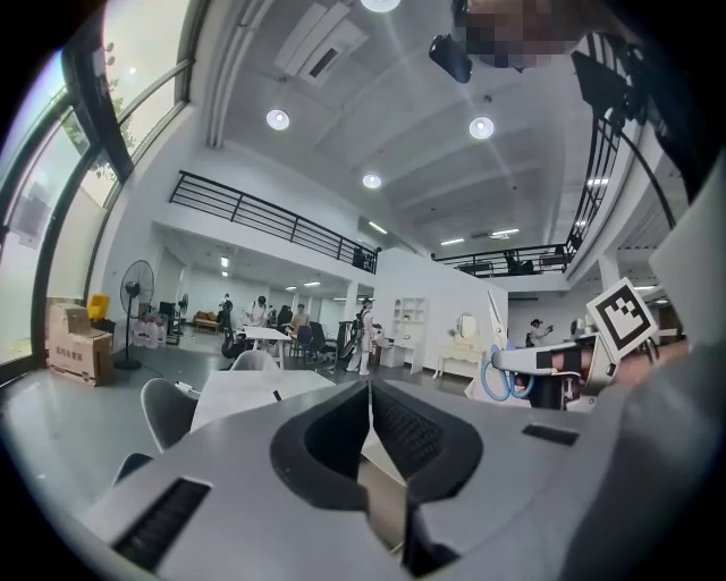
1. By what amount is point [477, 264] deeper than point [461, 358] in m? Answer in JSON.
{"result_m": 1.32}
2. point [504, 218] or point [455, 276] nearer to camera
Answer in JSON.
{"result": "point [455, 276]"}
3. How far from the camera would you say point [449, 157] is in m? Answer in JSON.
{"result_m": 3.55}
